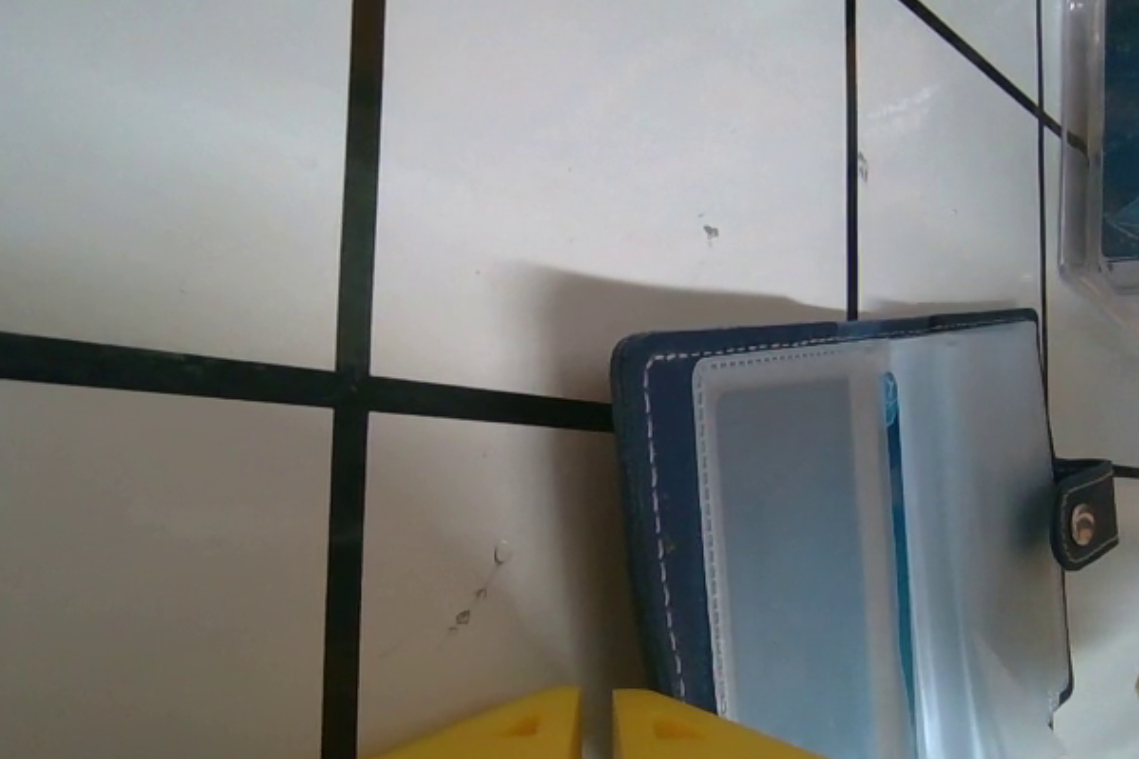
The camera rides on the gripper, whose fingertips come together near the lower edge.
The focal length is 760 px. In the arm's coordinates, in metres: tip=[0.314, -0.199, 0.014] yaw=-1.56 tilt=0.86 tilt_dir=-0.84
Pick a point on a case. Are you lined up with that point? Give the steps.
Case: at (852, 503)
Going straight down, the gripper lands at: (563, 712)
Error right in the picture ~ 0.049 m
Error up in the picture ~ 0.027 m
Picture right, in the arm's axes = (cos(yaw), sin(yaw)) = (cos(-1.56), sin(-1.56)) = (0.011, -1.000)
Picture up, in the arm's axes = (-sin(yaw), cos(yaw)) = (1.000, 0.011)
Move = error right * picture right + error up * picture up = 0.049 * (0.011, -1.000) + 0.027 * (1.000, 0.011) = (0.028, -0.049) m
Goal = tip + move = (0.314, -0.199) + (0.028, -0.049) = (0.342, -0.248) m
Length of the move = sqrt(0.028**2 + (-0.049)**2) = 0.056 m
Lined up (within 0.02 m)? 0.056 >= 0.02, so no
